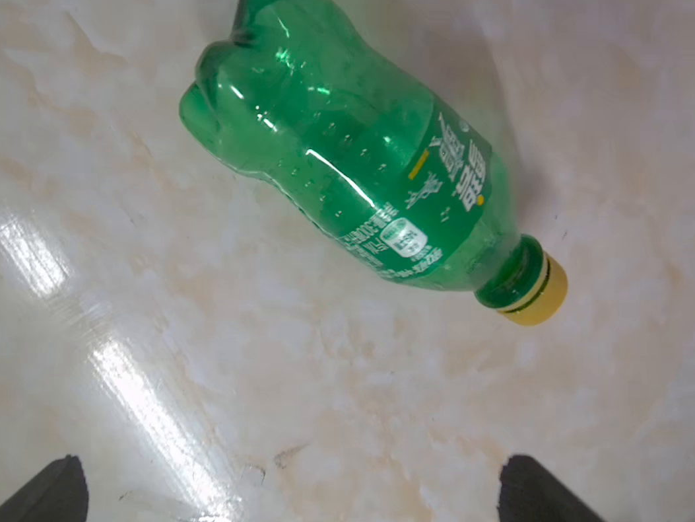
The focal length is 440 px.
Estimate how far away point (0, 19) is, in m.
0.17
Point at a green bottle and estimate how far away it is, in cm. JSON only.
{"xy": [301, 108], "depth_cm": 13.7}
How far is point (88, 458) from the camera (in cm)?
22.1
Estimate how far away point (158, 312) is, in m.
0.21
